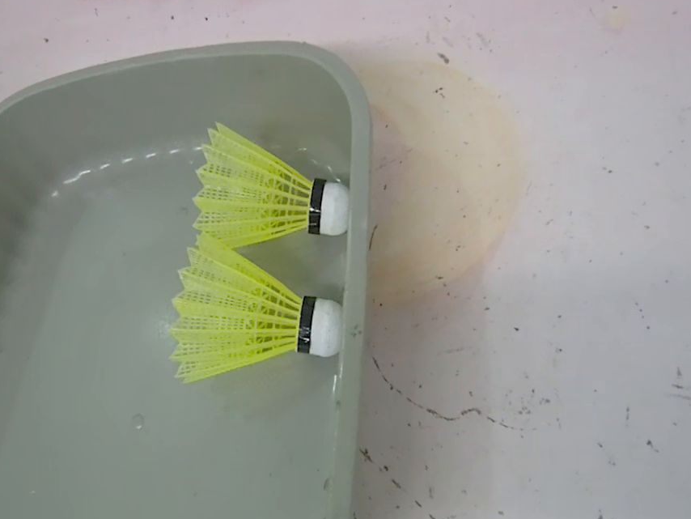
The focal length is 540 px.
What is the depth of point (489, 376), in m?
0.243
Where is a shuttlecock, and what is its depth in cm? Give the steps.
Position in the image: (256, 199)
Edges: (197, 172), (327, 235)
Span in the image = √((327 − 197)² + (235 − 172)²) = 144 px
Physical span ≈ 7.1 cm
Distance from the camera = focal length × physical span / span in the image = 540 × 7.1 / 144 = 26.6 cm
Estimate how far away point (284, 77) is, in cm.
28.0
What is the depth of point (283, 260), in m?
0.295
